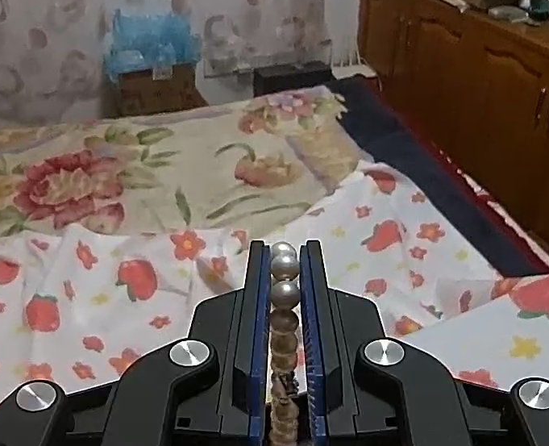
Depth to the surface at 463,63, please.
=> 1.63 metres
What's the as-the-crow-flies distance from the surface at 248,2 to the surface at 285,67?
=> 0.34 metres
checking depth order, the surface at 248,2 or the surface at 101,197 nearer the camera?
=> the surface at 101,197
